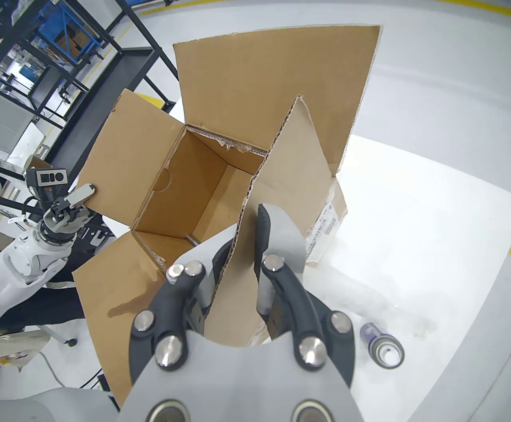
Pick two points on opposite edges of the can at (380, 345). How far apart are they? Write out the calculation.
True span ≈ 4.1 cm
Edge pixels: (370, 356), (391, 335)
Span in pixels = √((391 - 370)² + (356 - 335)²) = 30 px
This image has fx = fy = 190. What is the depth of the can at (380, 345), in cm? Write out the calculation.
Depth = focal length · true span / span in pixels = 190 · 4.1 / 30 = 26.0 cm
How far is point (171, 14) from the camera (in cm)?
241.0
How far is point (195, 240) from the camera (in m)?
0.45
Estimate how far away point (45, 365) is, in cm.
149.6
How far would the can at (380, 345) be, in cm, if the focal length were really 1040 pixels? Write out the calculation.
Depth = focal length · true span / span in pixels = 1040 · 4.1 / 30 = 142.1 cm
